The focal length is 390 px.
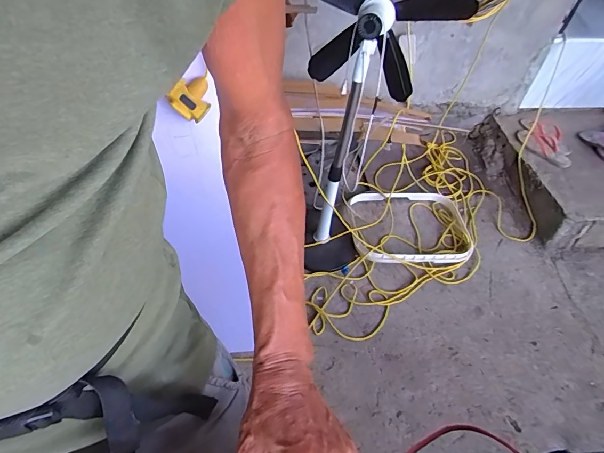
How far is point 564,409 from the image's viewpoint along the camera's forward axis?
1.17 meters

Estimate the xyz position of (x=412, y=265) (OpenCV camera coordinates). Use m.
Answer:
(0.391, 0.140, 1.406)

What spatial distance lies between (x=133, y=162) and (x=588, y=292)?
5.443 feet

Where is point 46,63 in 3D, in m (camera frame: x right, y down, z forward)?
(-0.106, -0.068, 0.154)

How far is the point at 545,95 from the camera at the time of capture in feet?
5.52

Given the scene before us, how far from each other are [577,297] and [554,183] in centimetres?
44.3

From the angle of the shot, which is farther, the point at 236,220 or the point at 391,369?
the point at 391,369

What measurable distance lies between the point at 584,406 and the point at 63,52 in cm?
150.0

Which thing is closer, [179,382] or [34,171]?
[34,171]

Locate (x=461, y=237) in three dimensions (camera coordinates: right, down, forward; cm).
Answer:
(60.6, 4.2, 151.0)

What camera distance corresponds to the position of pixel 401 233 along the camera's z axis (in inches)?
59.56

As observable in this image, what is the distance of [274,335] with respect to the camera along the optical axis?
0.33 m

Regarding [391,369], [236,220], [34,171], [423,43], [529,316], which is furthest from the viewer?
[423,43]

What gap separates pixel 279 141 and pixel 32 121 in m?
0.21

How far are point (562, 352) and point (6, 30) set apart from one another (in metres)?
1.55

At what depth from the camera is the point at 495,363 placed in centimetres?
123.0

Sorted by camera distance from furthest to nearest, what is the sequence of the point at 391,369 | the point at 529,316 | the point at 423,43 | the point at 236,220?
the point at 423,43 → the point at 529,316 → the point at 391,369 → the point at 236,220

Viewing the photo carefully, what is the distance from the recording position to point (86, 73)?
170mm

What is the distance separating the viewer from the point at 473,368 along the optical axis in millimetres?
1220

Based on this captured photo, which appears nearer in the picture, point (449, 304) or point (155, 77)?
point (155, 77)

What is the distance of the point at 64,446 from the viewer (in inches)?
12.49

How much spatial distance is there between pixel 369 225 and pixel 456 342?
50.9cm

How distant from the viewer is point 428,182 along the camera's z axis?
1.68 meters
